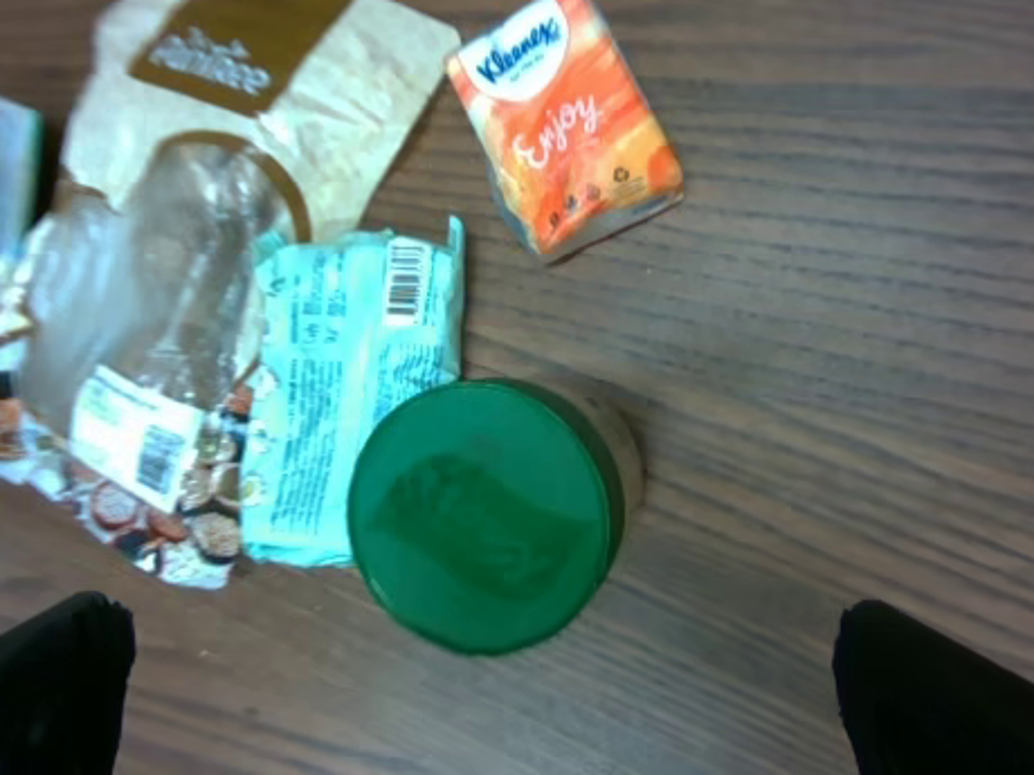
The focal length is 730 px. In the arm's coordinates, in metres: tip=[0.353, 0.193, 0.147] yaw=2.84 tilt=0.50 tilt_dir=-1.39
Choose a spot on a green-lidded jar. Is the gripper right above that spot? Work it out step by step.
Green-lidded jar: pixel (484, 513)
Where the gripper would land: (579, 523)
Offset right in the picture ≈ -0.022 m
Offset up in the picture ≈ 0.001 m
Picture right, in the arm's axes = (cos(yaw), sin(yaw)) = (cos(2.84), sin(2.84)) = (-0.955, 0.297)
Picture up, in the arm's axes = (-sin(yaw), cos(yaw)) = (-0.297, -0.955)
Move = offset right × picture right + offset up × picture up = -0.022 × (-0.955, 0.297) + 0.001 × (-0.297, -0.955) = (0.021, -0.007) m
Goal = tip + move = (0.353, 0.193) + (0.021, -0.007) = (0.374, 0.186) m
Length of the move = √(0.021² + (-0.007)²) = 0.022 m
Lined up (within 0.02 m)? 0.022 ≥ 0.02, so no
